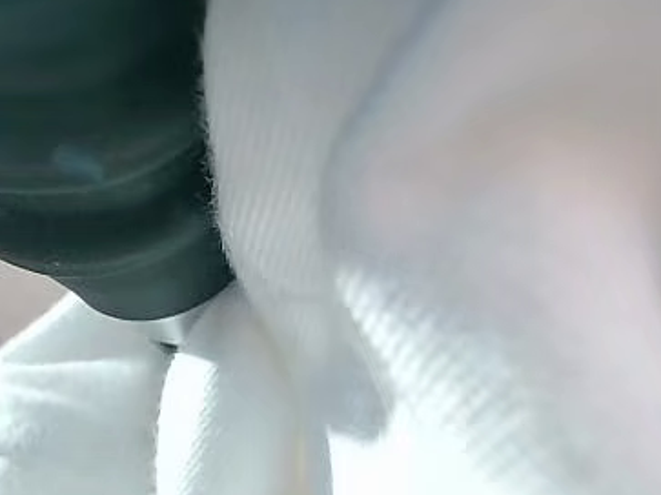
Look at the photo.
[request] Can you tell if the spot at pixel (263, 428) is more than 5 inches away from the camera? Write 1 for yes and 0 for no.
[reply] 0
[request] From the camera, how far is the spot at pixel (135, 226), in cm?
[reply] 6.3 centimetres
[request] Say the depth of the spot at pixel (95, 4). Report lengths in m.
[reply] 0.050 metres
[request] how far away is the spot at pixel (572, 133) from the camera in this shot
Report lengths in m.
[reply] 0.060 metres
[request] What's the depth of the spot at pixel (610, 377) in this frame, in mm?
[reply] 57 millimetres
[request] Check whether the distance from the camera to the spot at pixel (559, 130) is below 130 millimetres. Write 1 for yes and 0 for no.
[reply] 1
